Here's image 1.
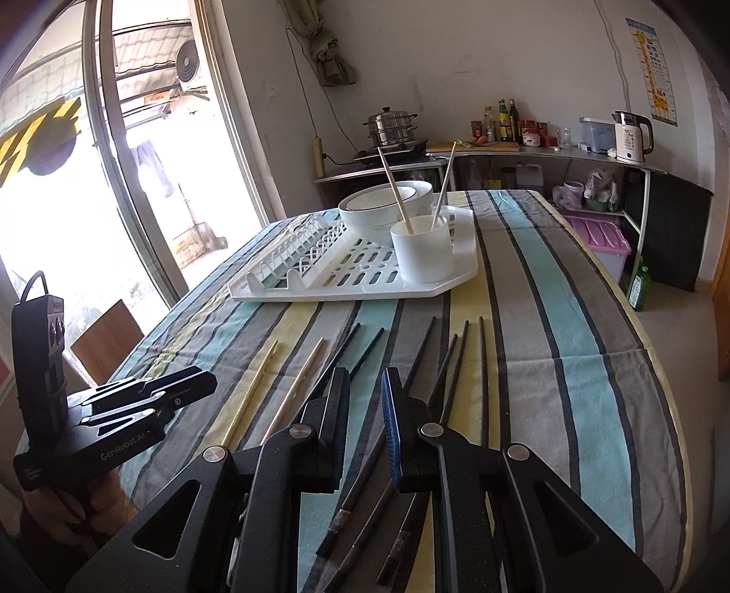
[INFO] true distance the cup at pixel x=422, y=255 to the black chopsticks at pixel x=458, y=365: 5 in
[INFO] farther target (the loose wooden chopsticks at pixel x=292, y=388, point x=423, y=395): The loose wooden chopsticks at pixel x=292, y=388
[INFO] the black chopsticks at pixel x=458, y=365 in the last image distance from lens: 9 in
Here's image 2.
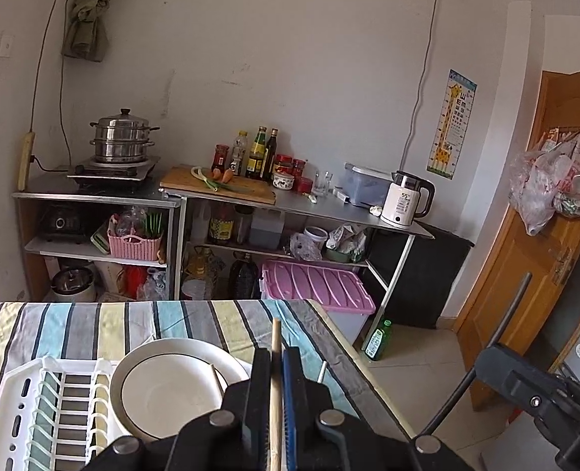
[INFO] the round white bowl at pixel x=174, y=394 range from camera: 11 in
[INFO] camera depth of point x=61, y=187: 38 in
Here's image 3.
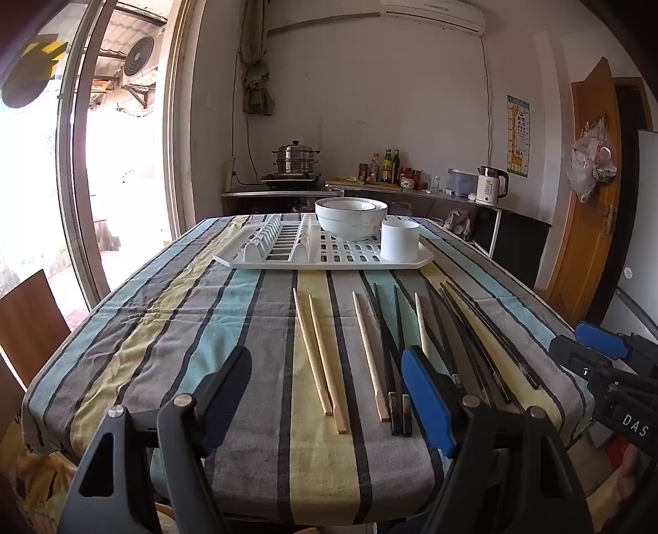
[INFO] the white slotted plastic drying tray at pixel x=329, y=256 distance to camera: 17 in
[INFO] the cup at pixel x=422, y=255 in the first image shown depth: 12 in
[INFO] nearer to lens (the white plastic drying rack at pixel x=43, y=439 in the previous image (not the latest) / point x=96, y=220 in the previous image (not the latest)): The white plastic drying rack at pixel x=43, y=439 in the previous image (not the latest)
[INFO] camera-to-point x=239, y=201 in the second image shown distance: 43 in
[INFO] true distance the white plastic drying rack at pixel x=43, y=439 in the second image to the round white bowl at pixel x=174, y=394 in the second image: 7 in
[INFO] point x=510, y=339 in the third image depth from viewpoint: 10 in
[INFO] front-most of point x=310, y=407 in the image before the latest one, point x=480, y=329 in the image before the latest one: Point x=310, y=407 in the image before the latest one
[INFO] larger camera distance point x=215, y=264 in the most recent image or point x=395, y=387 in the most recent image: Point x=215, y=264 in the most recent image
